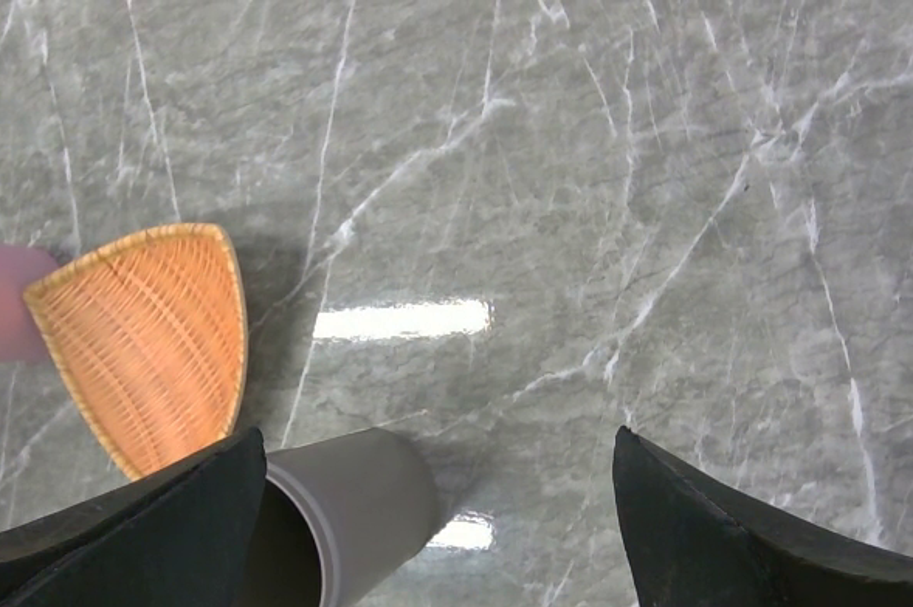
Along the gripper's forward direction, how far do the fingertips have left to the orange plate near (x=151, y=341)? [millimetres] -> 257 millimetres.
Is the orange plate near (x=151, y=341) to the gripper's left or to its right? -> Left.
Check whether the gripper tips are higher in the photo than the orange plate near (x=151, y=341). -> No.
